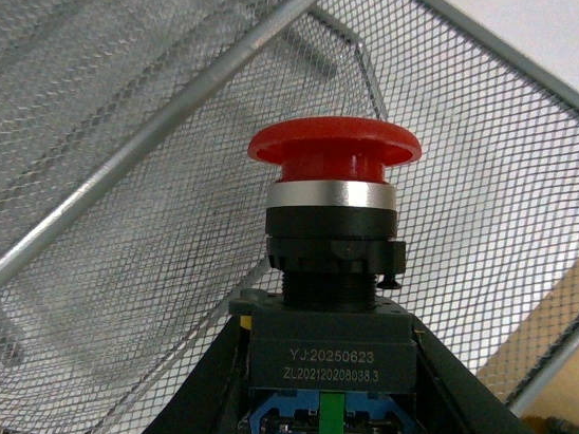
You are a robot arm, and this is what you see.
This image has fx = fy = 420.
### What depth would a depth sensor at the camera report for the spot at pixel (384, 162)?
approx. 9.2 cm

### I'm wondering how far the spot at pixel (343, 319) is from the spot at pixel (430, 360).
approx. 1.8 cm

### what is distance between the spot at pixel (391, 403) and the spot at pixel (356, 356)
approx. 1.2 cm

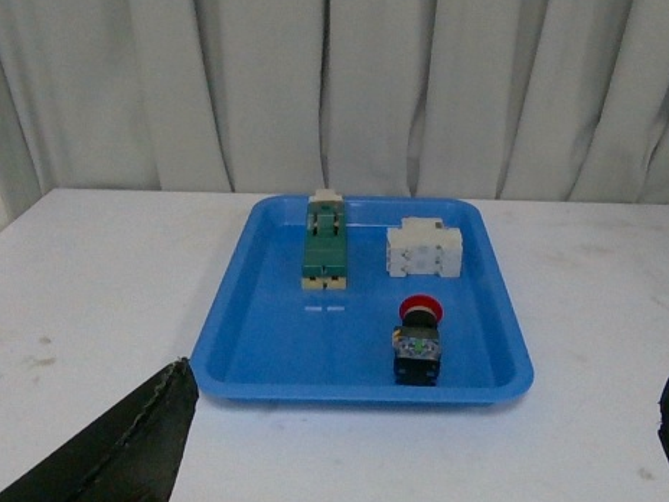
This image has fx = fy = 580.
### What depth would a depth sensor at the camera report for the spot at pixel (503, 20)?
approx. 60.5 cm

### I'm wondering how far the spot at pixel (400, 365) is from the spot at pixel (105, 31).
approx. 49.3 cm

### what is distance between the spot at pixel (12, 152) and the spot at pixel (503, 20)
approx. 59.3 cm

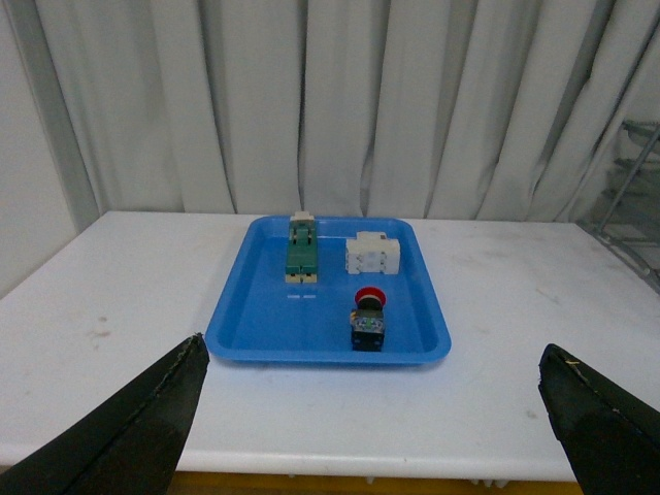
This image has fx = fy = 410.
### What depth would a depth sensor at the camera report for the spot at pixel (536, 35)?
approx. 57.2 cm

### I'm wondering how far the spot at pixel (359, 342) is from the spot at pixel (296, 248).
approx. 19.4 cm

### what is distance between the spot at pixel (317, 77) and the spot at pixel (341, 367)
approx. 41.4 cm

